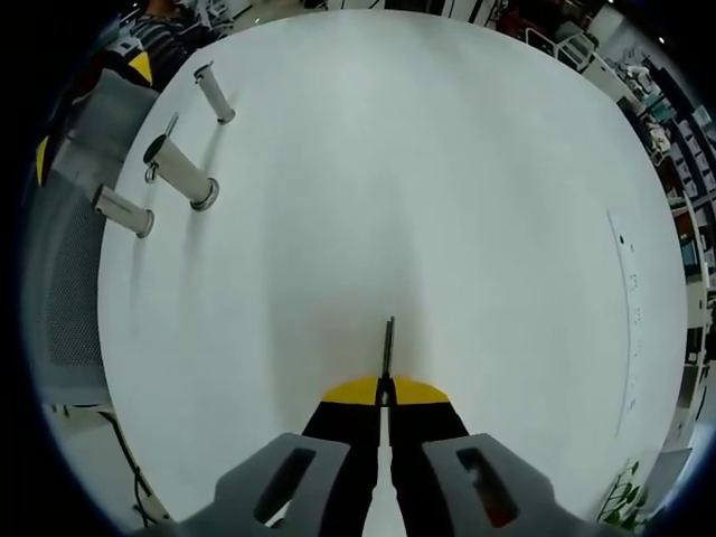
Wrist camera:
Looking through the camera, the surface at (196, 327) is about 119 millimetres away.
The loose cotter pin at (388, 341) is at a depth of 125 millimetres.
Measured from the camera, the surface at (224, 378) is 115 millimetres away.
